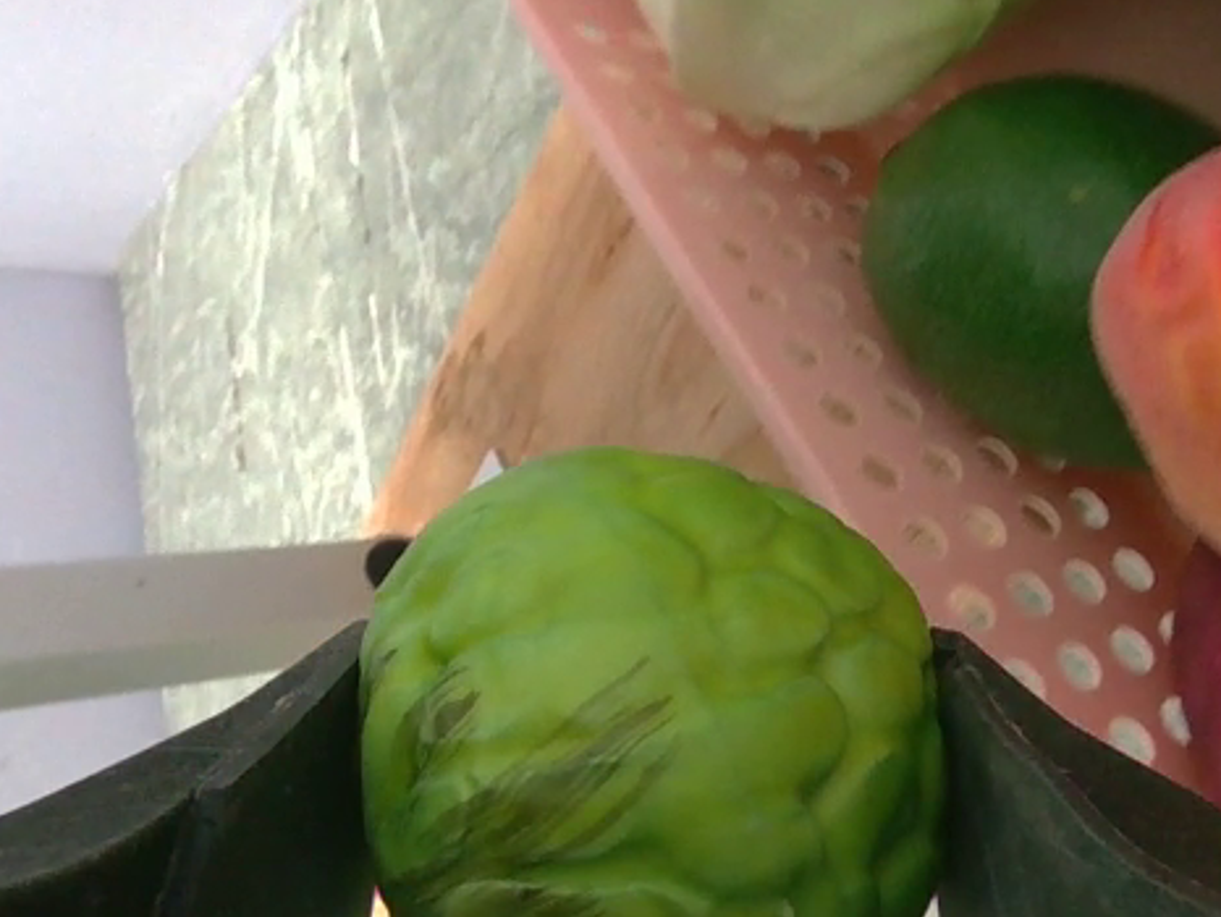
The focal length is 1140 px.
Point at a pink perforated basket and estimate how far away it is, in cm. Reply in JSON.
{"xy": [810, 299], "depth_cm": 22.8}
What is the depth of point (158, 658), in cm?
32.0
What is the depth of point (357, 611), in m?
0.356
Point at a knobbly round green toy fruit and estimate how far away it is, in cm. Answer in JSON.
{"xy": [653, 640], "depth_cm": 10.5}
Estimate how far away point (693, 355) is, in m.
0.334
